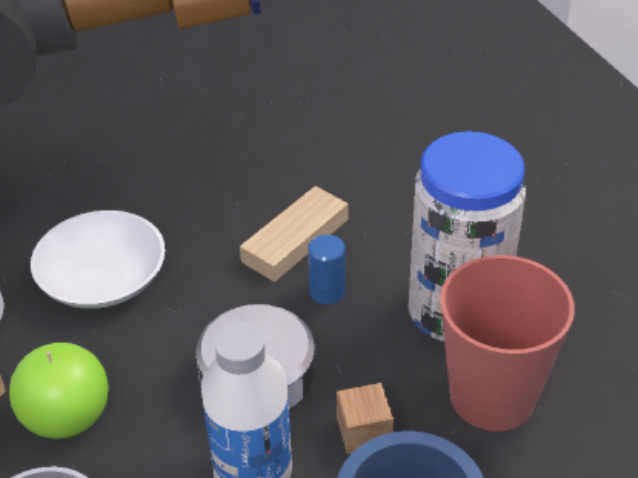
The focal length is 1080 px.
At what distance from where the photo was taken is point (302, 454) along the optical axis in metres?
0.750

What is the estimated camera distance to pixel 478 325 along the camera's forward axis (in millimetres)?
776

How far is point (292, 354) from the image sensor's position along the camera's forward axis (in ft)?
2.526

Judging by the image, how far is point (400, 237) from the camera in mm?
904

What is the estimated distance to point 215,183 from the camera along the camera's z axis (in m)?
0.958
